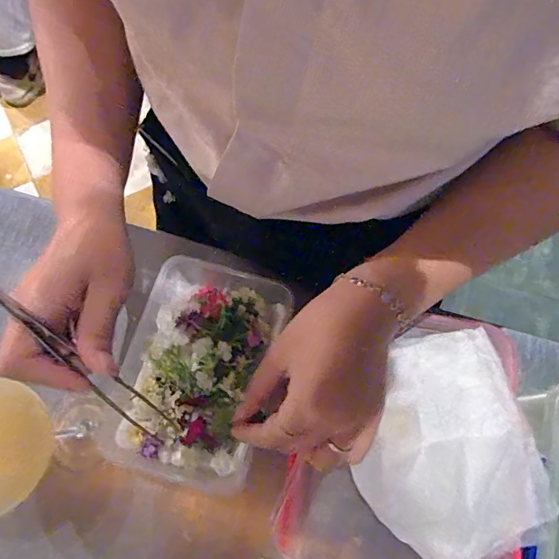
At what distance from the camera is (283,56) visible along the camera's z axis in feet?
0.633

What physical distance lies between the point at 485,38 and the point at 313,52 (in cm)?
7.0

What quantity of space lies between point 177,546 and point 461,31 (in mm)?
431

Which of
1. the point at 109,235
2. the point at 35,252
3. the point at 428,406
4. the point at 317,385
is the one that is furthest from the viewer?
the point at 35,252

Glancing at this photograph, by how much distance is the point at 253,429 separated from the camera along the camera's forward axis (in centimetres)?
28.1

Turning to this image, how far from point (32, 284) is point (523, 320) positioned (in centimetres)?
139.2

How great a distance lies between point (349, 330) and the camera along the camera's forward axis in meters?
0.267

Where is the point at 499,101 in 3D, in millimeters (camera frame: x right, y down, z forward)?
(93, -75, 177)

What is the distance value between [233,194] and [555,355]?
36.8 centimetres

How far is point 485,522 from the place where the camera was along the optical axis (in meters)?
0.297

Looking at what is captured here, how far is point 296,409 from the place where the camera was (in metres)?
0.256

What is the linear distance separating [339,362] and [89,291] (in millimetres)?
160

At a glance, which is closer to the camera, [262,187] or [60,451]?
[262,187]

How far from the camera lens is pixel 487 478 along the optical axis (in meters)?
0.301

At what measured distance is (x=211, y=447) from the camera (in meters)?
0.350

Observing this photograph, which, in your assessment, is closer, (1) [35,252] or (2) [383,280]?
(2) [383,280]

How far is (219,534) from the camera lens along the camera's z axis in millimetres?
379

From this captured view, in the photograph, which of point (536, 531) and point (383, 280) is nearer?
point (383, 280)

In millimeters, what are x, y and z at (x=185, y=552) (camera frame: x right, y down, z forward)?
(-84, 245, 377)

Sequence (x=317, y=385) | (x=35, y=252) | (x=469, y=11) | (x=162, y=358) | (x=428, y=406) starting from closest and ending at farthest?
(x=469, y=11), (x=317, y=385), (x=428, y=406), (x=162, y=358), (x=35, y=252)

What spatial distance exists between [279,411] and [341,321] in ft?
0.227

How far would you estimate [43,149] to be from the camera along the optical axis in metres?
1.366

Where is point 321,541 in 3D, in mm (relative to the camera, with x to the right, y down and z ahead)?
(30, 188, 302)
